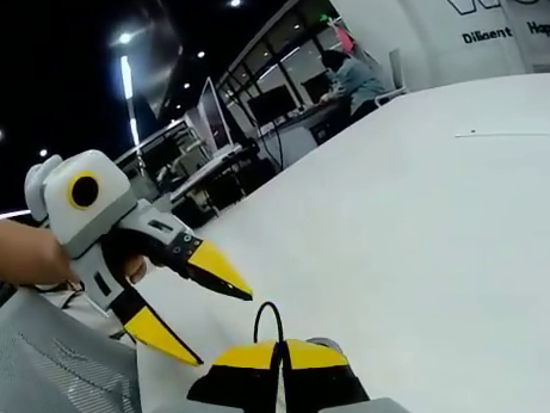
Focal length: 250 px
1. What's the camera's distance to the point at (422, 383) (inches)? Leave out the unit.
3.8
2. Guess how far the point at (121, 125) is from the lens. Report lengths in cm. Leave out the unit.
372.5
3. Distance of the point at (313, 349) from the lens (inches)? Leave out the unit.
3.5
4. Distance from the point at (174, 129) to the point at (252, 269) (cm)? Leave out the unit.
506.0
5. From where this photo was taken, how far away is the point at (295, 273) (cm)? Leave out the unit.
26.0
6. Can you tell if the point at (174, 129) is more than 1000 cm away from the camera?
no
